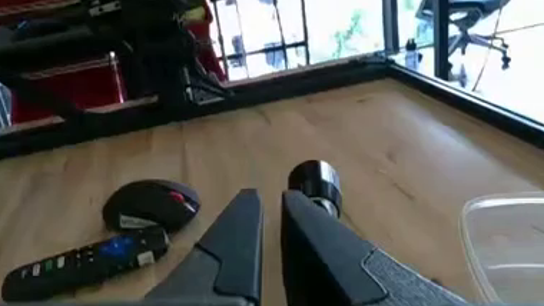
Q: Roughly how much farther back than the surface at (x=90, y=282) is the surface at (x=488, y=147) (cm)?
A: 14.7 centimeters
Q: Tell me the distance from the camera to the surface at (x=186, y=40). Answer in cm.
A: 68.0 centimeters
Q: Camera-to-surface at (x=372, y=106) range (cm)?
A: 70.1 centimeters
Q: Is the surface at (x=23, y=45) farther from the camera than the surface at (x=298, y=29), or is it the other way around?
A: the surface at (x=298, y=29)
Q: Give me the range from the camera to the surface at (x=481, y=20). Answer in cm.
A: 340.4 centimeters
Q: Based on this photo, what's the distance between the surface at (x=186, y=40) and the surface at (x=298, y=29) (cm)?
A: 295.4 centimeters
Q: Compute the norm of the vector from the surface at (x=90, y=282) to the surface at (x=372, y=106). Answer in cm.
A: 47.6 centimeters
